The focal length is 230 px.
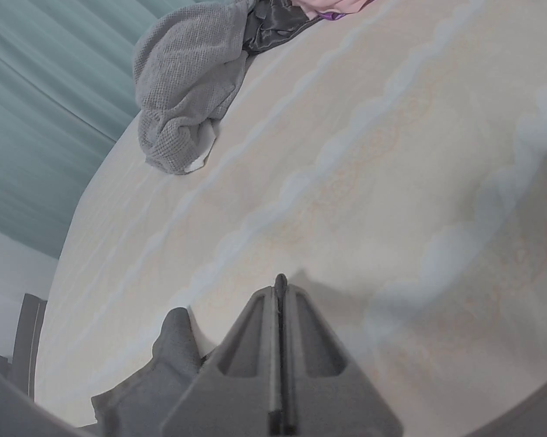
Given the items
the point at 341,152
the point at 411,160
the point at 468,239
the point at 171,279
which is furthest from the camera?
the point at 171,279

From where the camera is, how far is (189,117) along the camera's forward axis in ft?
0.65

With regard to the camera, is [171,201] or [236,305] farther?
[171,201]

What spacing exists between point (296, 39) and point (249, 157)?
6.36 inches

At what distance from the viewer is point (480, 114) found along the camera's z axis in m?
0.07

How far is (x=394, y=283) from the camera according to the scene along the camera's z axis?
0.08 m

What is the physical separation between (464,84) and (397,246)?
86mm

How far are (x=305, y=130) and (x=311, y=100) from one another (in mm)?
29

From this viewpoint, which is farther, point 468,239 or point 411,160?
point 411,160

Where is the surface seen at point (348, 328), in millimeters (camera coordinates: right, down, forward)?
(28, 42, 81)

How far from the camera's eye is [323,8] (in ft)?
0.57

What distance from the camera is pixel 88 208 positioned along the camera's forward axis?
656 mm

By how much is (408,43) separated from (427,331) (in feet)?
0.52

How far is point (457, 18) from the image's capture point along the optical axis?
0.08 m

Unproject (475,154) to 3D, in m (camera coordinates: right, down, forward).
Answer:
(0.080, -0.021, 0.068)

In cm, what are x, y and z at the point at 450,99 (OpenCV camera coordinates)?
(8.5, -5.3, 8.0)

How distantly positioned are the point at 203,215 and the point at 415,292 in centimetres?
14.5

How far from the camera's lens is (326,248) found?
99mm

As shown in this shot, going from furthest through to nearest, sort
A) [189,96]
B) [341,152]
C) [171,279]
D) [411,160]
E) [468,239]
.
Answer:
[189,96], [171,279], [341,152], [411,160], [468,239]

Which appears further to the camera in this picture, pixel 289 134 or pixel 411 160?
pixel 289 134

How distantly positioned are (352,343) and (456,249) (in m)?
0.05

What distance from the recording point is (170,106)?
0.19m

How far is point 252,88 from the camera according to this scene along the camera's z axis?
0.21m
